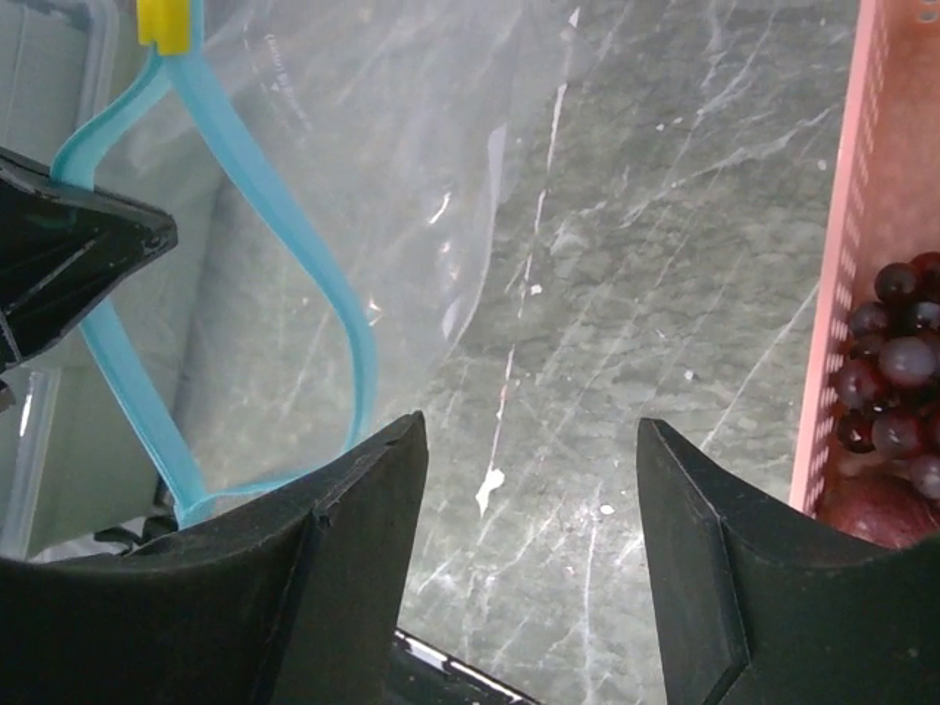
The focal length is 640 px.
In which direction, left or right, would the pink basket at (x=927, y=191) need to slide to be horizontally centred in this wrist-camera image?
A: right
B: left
B

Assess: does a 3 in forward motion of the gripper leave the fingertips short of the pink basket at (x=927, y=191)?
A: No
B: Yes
B

